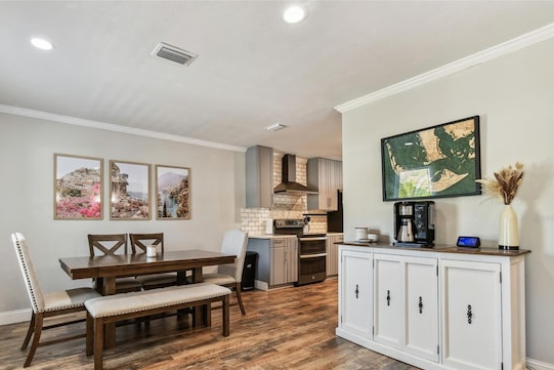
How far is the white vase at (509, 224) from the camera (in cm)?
219.5
